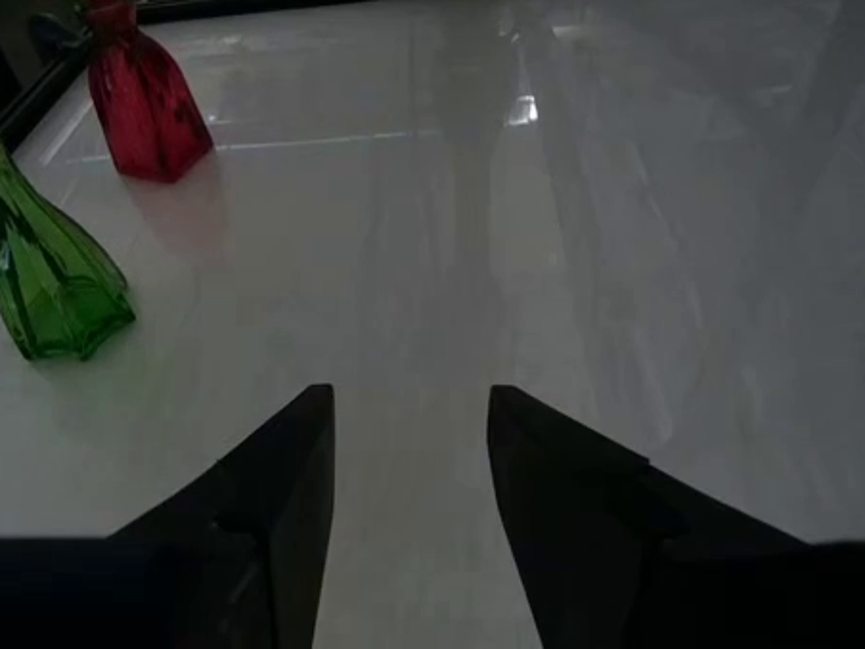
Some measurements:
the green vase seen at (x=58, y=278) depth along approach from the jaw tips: 17.5 centimetres.
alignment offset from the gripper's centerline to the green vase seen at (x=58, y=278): 15.1 centimetres to the left; 2.8 centimetres down.
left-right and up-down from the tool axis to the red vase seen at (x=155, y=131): 14.3 centimetres to the left; 2.8 centimetres up.
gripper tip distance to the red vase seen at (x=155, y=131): 34.5 centimetres.
